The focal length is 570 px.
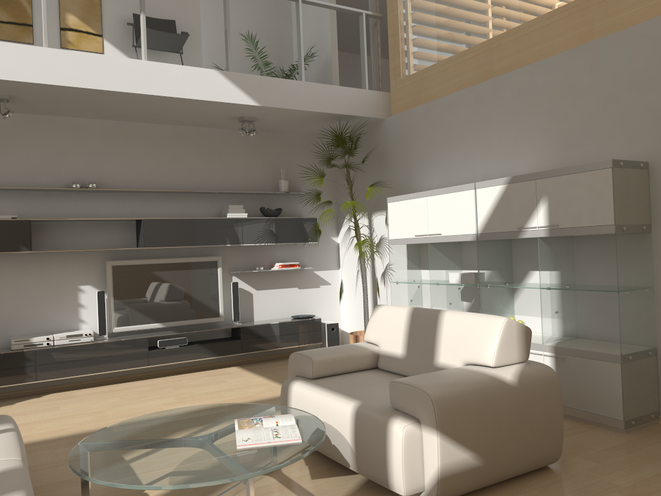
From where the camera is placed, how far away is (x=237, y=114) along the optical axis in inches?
234

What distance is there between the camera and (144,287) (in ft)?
19.7

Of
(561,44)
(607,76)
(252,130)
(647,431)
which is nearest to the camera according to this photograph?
(647,431)

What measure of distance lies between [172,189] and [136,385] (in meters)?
2.10

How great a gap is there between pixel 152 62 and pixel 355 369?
10.8 ft

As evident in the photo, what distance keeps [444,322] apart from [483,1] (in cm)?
330

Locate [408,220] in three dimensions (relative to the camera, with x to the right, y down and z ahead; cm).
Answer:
(74, -26, 547)

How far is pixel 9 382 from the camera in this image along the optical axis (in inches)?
203

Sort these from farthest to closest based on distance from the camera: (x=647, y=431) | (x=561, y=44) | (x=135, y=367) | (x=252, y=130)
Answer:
(x=252, y=130), (x=135, y=367), (x=561, y=44), (x=647, y=431)

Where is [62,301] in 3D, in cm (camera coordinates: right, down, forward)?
(-265, 53, 568)

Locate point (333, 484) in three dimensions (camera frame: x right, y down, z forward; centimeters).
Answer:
(2, 126, 305)

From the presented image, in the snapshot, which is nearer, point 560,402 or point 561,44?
point 560,402

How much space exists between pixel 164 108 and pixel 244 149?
1.31 meters

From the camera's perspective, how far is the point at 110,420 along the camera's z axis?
14.6 feet

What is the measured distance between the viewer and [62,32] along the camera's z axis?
18.8ft

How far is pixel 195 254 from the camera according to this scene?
6381 millimetres

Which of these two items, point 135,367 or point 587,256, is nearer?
point 587,256

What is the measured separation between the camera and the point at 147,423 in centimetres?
304

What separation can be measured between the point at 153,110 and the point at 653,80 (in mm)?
4294

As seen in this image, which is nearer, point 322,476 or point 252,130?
point 322,476

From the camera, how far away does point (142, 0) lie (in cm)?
512

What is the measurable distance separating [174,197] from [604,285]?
4.34m

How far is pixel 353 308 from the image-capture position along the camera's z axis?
708 cm
